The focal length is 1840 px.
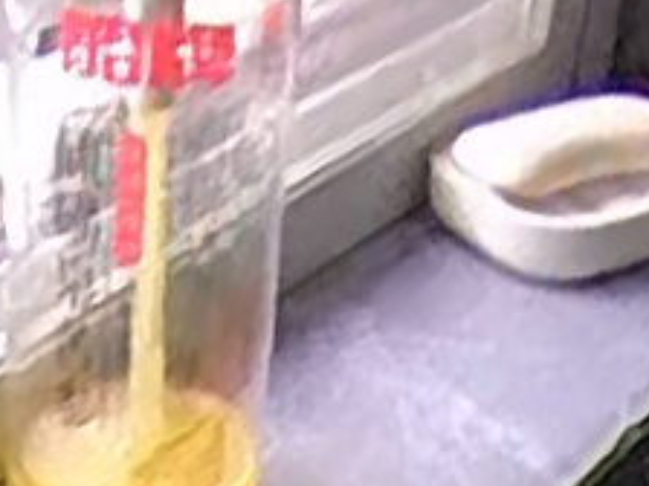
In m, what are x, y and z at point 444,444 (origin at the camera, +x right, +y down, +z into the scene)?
(0.033, 0.056, 0.511)

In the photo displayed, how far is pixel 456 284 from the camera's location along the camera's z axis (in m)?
0.580

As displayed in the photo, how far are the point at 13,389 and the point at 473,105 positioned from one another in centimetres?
21.6

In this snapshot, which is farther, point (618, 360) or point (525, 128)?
point (525, 128)

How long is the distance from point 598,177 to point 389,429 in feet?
0.421

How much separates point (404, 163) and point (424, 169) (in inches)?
0.65

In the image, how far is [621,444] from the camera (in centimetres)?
51.3

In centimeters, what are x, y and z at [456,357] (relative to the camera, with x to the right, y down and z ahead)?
(3.8, 3.3, 53.8)

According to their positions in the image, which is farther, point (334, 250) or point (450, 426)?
point (334, 250)

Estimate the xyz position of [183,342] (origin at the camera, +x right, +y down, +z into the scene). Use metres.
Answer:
(-0.035, 0.025, 0.452)

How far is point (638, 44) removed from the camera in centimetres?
67.6

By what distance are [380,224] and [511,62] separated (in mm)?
97

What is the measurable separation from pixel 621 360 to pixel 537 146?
8.5cm

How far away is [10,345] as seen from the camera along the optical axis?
0.458 metres

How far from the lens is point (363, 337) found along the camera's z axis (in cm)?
54.4

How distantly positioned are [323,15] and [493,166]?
0.074m

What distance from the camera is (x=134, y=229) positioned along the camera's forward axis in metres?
0.389

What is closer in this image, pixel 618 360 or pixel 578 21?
pixel 618 360

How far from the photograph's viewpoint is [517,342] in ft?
1.789

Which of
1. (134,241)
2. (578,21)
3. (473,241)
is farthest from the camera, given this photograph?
(578,21)

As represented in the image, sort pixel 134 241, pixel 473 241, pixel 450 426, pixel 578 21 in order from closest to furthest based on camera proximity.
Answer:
pixel 134 241, pixel 450 426, pixel 473 241, pixel 578 21

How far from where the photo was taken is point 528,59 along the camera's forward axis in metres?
0.641

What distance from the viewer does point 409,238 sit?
1.961 feet
